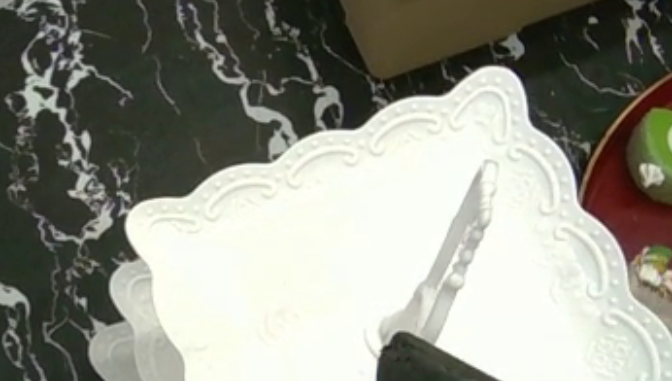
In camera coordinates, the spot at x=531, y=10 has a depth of 60.1 cm.
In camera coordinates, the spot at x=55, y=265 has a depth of 55.5 cm.
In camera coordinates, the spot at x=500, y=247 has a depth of 29.8 cm.
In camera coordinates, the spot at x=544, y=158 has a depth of 30.7 cm.
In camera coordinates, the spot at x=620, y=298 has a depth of 29.1 cm.
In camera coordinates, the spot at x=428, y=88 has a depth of 61.9 cm.
